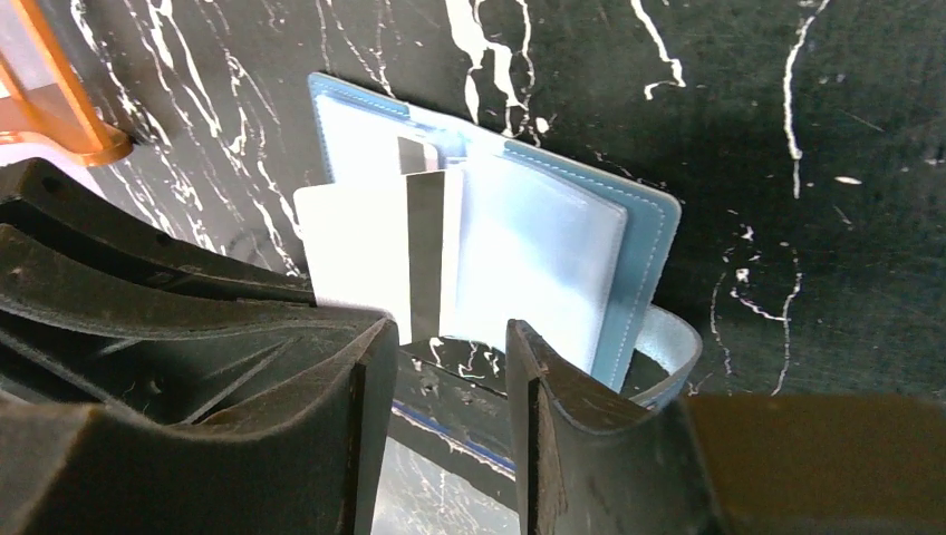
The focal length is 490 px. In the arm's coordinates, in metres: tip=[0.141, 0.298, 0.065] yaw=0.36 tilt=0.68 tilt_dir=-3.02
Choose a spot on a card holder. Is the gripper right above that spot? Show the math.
Card holder: at (557, 239)
Going straight down, the gripper lands at: (527, 256)
Error right in the picture ≈ 0.011 m
Error up in the picture ≈ 0.012 m
Picture right, in the arm's axes = (cos(yaw), sin(yaw)) = (cos(0.36), sin(0.36)) = (0.936, 0.352)
Picture up, in the arm's axes = (-sin(yaw), cos(yaw)) = (-0.352, 0.936)
Move = error right × picture right + error up × picture up = 0.011 × (0.936, 0.352) + 0.012 × (-0.352, 0.936) = (0.006, 0.015) m
Target = tip + move = (0.141, 0.298) + (0.006, 0.015) = (0.147, 0.313) m
Length of the move = √(0.006² + 0.015²) = 0.016 m
Lined up (within 0.02 m)? 0.016 < 0.02, so yes
